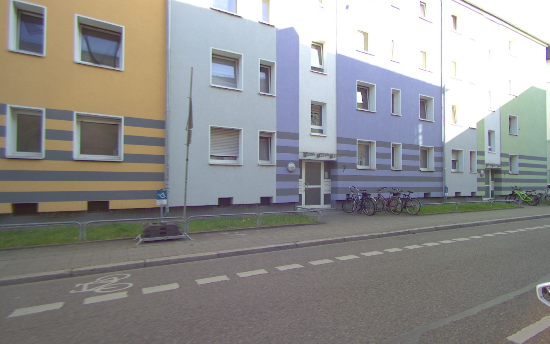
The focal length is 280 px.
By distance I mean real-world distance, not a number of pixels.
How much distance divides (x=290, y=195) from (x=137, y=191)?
18.7ft

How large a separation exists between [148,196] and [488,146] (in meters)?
21.8

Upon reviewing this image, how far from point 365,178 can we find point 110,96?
36.4 ft

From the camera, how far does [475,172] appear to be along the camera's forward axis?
722 inches

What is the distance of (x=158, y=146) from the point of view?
9.42 meters

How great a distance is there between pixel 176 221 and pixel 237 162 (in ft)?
10.9

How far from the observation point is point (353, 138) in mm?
13434

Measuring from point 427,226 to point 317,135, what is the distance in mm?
5604

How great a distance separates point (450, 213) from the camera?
39.6 ft

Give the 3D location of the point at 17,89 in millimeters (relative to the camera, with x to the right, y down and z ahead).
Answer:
(-7000, -2182, 7617)

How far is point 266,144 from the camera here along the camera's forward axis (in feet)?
39.3

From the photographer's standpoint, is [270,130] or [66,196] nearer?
[66,196]

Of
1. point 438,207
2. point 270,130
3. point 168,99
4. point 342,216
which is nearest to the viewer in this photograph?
point 168,99

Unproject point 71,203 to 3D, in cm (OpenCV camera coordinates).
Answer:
(-596, 83, 818)

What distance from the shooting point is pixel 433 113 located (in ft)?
53.8

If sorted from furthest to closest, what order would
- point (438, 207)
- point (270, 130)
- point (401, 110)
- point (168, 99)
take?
point (401, 110)
point (438, 207)
point (270, 130)
point (168, 99)

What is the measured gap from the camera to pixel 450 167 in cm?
1769

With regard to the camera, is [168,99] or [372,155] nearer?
[168,99]

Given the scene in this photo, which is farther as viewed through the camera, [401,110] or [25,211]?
[401,110]

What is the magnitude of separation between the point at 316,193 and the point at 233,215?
4740 millimetres

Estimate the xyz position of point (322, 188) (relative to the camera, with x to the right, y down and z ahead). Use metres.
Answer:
(2.11, 0.66, 13.14)

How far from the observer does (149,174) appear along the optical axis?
9.26 metres

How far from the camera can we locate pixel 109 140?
9019mm
